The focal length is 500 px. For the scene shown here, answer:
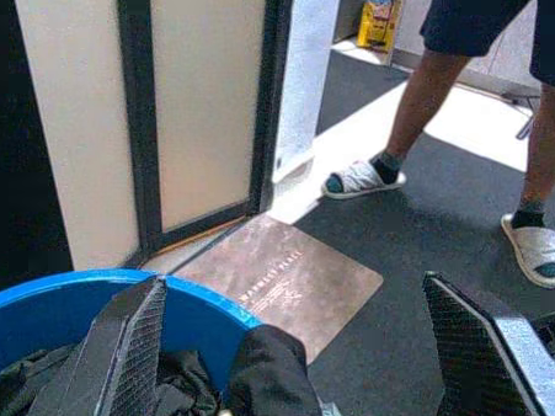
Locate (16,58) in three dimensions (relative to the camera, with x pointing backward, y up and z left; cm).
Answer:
(-39.1, 12.0, 21.0)

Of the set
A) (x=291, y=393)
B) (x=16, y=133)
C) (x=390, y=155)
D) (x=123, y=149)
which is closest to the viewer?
(x=291, y=393)

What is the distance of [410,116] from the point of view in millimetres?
1314

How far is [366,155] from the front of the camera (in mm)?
1578

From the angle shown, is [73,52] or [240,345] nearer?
[240,345]

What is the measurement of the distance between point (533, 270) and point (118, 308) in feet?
4.249

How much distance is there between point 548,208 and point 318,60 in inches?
31.25

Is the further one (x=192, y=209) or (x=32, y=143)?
(x=192, y=209)

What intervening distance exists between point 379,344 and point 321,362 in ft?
0.437

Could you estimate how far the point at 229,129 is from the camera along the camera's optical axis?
43.69 inches

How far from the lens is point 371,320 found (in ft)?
3.489

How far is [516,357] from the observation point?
0.079 metres

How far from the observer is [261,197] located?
4.170ft

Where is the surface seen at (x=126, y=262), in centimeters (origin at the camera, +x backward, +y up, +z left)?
(-106.7, -12.0, 33.2)

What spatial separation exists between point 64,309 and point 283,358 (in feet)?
0.631

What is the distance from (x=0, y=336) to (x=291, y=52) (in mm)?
892

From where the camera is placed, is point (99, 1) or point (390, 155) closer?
point (99, 1)

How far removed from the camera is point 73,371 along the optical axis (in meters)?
0.074

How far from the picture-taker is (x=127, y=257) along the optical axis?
1.068m

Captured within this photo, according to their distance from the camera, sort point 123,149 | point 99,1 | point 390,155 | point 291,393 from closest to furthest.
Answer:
point 291,393 → point 99,1 → point 123,149 → point 390,155

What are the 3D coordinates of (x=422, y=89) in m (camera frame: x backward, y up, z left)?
(-1.258, 0.290, -0.354)

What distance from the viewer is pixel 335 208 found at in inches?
53.36

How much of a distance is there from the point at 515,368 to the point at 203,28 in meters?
0.950
